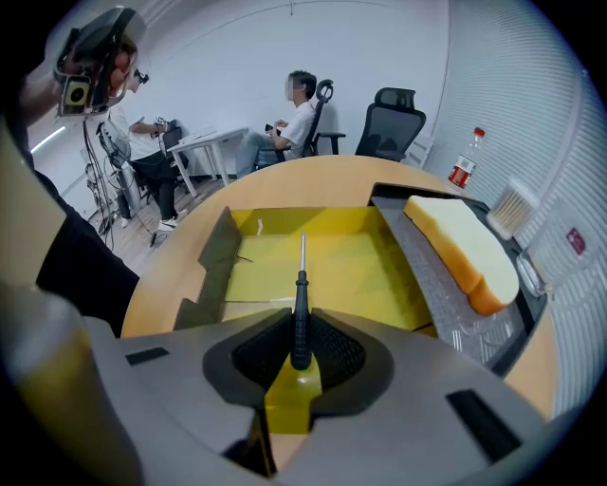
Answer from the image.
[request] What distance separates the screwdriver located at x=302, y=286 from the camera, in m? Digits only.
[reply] 0.118
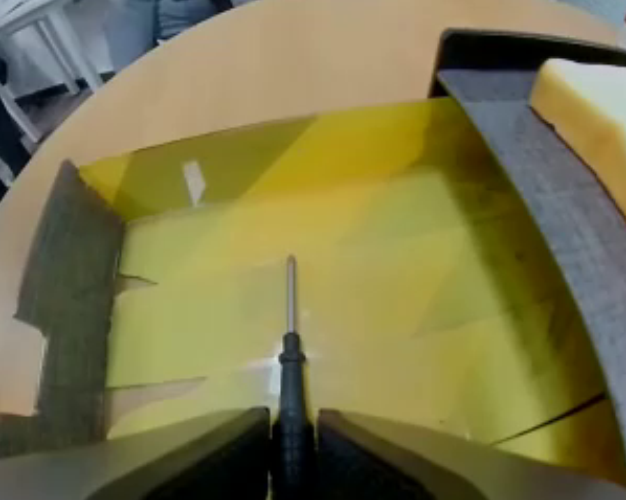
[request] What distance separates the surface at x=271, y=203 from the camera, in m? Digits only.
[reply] 0.166
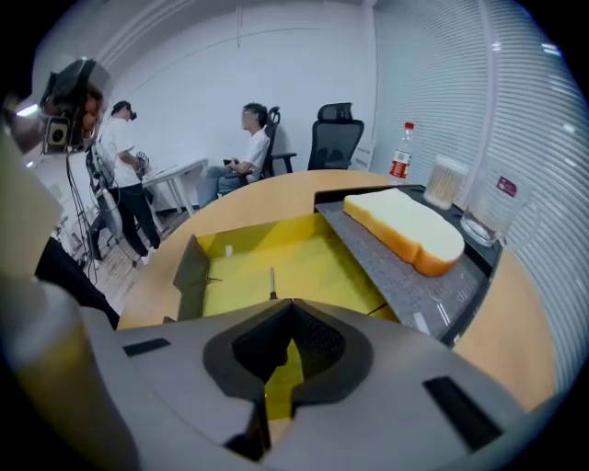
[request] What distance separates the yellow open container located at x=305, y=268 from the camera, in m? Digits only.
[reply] 0.182
